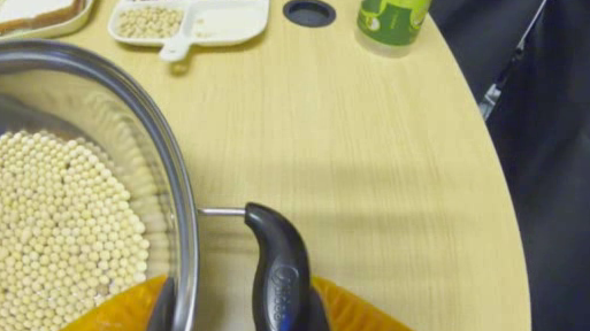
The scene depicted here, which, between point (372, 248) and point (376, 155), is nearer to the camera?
point (372, 248)

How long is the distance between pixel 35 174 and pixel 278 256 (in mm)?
172

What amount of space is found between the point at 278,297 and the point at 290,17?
33.1 cm

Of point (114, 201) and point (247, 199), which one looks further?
point (247, 199)

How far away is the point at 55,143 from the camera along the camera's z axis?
20.1 cm

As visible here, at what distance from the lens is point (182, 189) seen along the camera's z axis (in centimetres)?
13.2

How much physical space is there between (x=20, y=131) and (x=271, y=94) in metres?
0.201

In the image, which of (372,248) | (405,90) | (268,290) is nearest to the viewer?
(268,290)

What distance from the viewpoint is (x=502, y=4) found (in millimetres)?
644

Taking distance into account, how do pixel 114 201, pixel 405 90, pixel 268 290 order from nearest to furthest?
pixel 268 290 < pixel 114 201 < pixel 405 90

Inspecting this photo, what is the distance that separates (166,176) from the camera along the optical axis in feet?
0.449

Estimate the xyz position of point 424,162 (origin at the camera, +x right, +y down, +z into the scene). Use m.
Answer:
(0.104, -0.001, 0.282)

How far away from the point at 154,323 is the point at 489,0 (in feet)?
2.760

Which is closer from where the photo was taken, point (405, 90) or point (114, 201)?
point (114, 201)

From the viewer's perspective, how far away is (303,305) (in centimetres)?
12.4

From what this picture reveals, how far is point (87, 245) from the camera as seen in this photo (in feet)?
0.594

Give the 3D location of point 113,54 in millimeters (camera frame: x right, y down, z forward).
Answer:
(-176, -124, 316)

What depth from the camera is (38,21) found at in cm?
29.8

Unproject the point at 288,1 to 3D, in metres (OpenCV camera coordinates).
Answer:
(-0.002, -0.207, 0.378)

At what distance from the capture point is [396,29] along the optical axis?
12.23 inches

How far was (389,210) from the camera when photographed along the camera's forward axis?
25.7 cm

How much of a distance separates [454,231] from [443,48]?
0.225 meters

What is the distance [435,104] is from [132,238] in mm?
275
